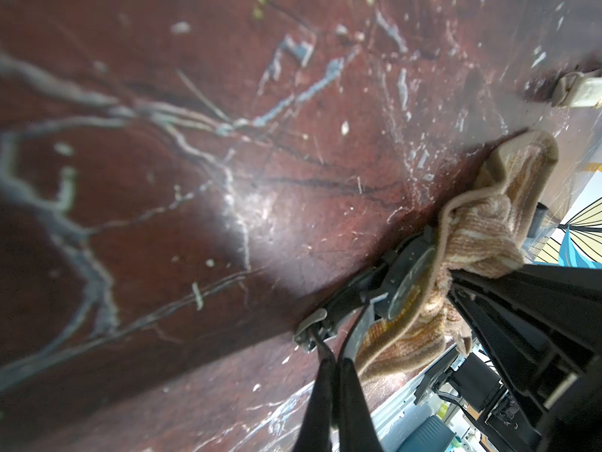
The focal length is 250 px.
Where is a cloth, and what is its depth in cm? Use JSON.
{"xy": [485, 219], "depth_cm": 12.6}
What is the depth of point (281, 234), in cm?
7.5
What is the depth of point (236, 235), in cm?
6.6
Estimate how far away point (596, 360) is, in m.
0.084
